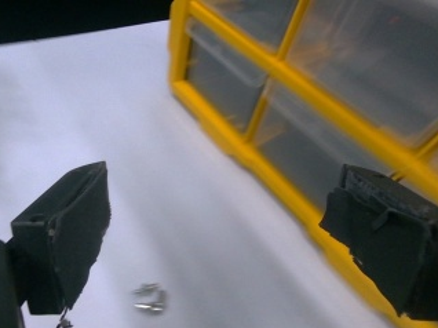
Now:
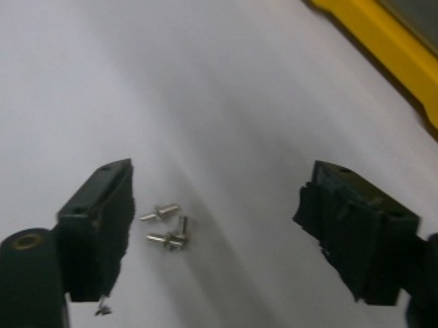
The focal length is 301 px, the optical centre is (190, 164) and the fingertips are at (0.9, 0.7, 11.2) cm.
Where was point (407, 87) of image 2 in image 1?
[295, 213]
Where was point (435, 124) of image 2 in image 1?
[311, 237]
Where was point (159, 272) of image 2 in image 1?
out of view
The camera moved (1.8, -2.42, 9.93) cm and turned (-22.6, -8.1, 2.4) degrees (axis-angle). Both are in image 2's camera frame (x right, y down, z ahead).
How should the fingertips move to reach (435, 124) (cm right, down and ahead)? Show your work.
Match in image 1: (311, 237)
Lens distortion: small
Without the rotation = (311, 237) rotated by (22.6, 8.1, -2.4) degrees = (363, 111)
Parallax in x = 363 − 435 = -72 px
Pixels from centre = 363 − 190 = 173 px
Depth = (focal length × move right − pixels from centre × move ahead) ÷ parallax = (301 × 1.8 − 173 × 9.93) ÷ (-72) = (541.8 − 1717.89) ÷ (-72) = -1176.09 ÷ (-72) = 16.3 cm
Right of the camera ≈ 13.4 cm
Down from the camera ≈ -2.2 cm
Offset = (right, down, depth) − fingertips = (13.4, -2.2, 16.3) − (0.9, 0.7, 11.2) = (12.5, -2.9, 5.1) cm
Between the fingers? no
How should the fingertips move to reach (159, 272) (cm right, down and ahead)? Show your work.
Match in image 1: out of view, so can't triangulate
Estimated depth ≈ 14.3 cm
Right of the camera = (x − centre x) × depth ÷ focal length = (159 − 190) × 14.3 ÷ 301 = -1.5 cm
Down from the camera = (y − centre y) × depth ÷ focal length = (272 − 164) × 14.3 ÷ 301 = 5.1 cm
Offset = (right, down, depth) − fingertips = (-1.5, 5.1, 14.3) − (0.9, 0.7, 11.2) = (-2.4, 4.4, 3.1) cm
Between the fingers? no
